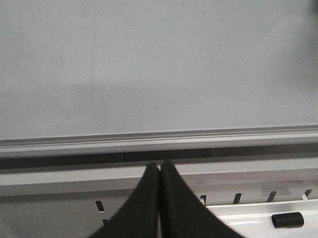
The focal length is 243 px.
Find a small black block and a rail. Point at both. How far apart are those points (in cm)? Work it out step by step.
Small black block: at (287, 220), depth ~ 26.0 cm
Rail: at (149, 139), depth ~ 23.4 cm
Gap across the image ~ 16.9 cm
Depth gap = 26.0 - 23.4 = 2.6 cm
Distance = sqrt(gap across the image**2 + depth gap**2) = sqrt(16.9**2 + 2.6**2) = 17.1 cm
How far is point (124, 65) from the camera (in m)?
0.231
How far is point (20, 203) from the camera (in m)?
0.272
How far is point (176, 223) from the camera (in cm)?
6.7
